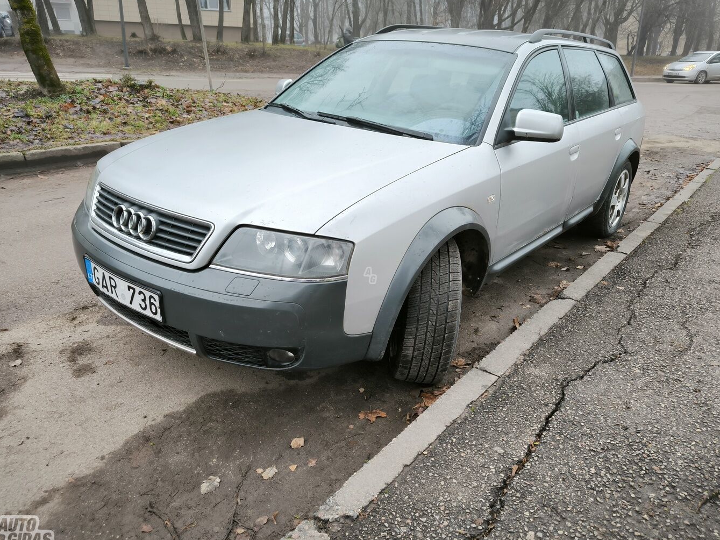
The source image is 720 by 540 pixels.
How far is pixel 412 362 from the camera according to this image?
2652mm

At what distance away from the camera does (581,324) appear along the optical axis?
11.5ft

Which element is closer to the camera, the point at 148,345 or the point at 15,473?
the point at 15,473

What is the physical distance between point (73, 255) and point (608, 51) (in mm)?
4679

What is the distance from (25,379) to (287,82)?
2.61m

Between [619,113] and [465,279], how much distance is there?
2.49 m

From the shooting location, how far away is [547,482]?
222 cm

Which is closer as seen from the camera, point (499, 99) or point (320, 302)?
point (320, 302)

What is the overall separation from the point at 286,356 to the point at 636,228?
14.2 feet

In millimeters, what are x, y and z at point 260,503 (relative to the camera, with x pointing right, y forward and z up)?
(-383, 2163, -898)

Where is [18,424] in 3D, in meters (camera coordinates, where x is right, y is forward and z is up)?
(-1.52, 2.52, -0.69)

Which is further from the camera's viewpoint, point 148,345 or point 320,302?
point 148,345

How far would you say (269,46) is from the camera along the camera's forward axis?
87.9ft

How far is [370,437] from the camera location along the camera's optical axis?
8.33 ft

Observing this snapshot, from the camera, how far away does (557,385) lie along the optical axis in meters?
2.86

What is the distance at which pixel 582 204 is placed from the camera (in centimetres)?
425

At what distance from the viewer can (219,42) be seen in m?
24.7

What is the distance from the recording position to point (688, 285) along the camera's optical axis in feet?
13.4

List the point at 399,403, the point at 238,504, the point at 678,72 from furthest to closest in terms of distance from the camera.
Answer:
1. the point at 678,72
2. the point at 399,403
3. the point at 238,504

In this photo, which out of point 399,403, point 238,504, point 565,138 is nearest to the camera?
point 238,504

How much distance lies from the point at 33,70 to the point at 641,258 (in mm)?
8777

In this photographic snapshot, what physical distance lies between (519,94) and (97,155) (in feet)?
18.5

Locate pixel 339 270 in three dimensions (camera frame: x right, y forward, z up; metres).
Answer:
(-0.08, 2.17, 0.00)
